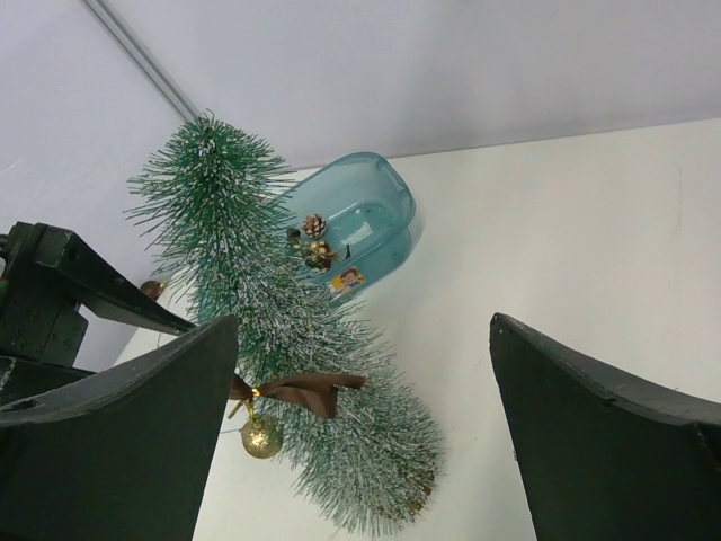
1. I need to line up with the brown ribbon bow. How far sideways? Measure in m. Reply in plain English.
In the left-right direction, the brown ribbon bow is displaced from the claw by 0.03 metres left.
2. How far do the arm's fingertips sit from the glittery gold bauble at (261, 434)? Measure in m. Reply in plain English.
The gap between the jaw tips and the glittery gold bauble at (261, 434) is about 0.26 metres.
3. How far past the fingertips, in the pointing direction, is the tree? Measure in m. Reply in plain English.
The approach depth from the fingertips to the tree is about 0.07 metres.
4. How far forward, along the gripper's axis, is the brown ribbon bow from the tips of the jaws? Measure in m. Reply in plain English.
The forward offset of the brown ribbon bow from the gripper's fingertips along the approach axis is 0.03 metres.
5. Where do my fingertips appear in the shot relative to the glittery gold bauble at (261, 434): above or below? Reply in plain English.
In the shot, the fingertips are above the glittery gold bauble at (261, 434).
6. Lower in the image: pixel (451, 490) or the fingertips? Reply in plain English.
In the image, pixel (451, 490) appears lower than the fingertips.
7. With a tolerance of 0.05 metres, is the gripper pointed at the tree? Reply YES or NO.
NO.
